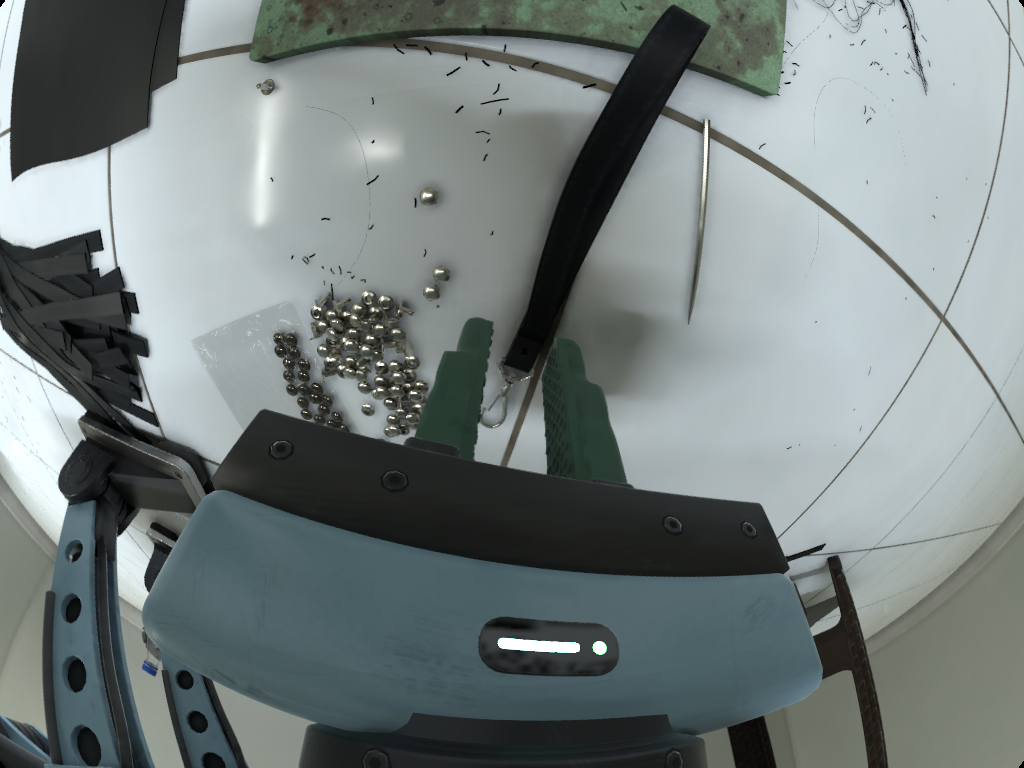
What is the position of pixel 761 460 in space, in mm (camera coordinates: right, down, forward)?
(183, 56, 236)

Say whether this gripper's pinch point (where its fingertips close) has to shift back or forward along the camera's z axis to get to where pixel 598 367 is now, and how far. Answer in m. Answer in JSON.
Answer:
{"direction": "forward", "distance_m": 0.043}

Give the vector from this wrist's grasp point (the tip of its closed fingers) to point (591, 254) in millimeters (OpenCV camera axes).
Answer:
(33, -44, 10)

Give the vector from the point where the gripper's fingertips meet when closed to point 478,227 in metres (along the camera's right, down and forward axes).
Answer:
(-0.017, -0.054, 0.004)

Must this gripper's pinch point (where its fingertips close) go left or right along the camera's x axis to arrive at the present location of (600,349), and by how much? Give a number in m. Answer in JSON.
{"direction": "right", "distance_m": 0.042}

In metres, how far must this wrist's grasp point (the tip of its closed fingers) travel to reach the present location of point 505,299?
0.04

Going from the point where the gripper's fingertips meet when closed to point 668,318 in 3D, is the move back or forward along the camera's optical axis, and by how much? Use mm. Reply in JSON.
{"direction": "forward", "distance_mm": 26}

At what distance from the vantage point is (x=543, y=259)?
0.16 metres

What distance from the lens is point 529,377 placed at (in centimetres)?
19.5

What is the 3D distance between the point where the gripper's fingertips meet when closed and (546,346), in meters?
0.04

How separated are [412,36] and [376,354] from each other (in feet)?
0.50

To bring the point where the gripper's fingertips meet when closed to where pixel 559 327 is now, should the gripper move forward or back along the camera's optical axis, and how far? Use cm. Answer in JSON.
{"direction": "forward", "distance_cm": 3.1}

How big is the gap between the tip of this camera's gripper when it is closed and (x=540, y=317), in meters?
0.03

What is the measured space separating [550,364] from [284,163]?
0.502 feet

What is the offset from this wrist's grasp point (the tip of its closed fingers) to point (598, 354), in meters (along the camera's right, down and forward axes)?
(0.041, -0.001, 0.039)

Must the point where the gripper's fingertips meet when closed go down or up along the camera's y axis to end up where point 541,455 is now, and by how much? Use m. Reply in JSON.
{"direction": "down", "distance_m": 0.057}

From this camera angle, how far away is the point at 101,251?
0.478ft

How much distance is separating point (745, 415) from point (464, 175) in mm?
211

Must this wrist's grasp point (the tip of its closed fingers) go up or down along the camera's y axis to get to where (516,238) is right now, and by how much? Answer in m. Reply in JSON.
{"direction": "up", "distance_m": 0.050}

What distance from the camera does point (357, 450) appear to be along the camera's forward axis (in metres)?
0.06
